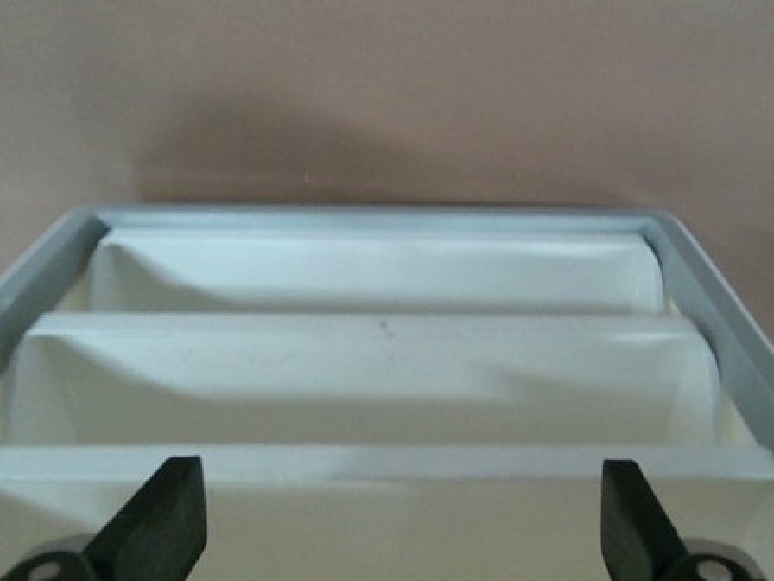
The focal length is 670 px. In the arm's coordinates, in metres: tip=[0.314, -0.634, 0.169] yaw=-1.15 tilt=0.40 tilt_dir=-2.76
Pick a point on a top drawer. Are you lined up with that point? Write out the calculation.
Top drawer: pixel (393, 472)
Going straight down, the gripper lands at: (428, 199)
Error right in the picture ≈ -0.006 m
Error up in the picture ≈ -0.014 m
Picture right, in the arm's axes = (cos(yaw), sin(yaw)) = (cos(-1.15), sin(-1.15)) = (0.408, -0.913)
Picture up, in the arm's axes = (-sin(yaw), cos(yaw)) = (0.913, 0.408)
Move = error right × picture right + error up × picture up = -0.006 × (0.408, -0.913) + (-0.014) × (0.913, 0.408) = (-0.015, 0.000) m
Goal = tip + move = (0.314, -0.634) + (-0.015, 0.000) = (0.299, -0.634) m
Length of the move = √((-0.015)² + 0.000²) = 0.015 m
Lined up (within 0.02 m)? 0.015 < 0.02, so yes
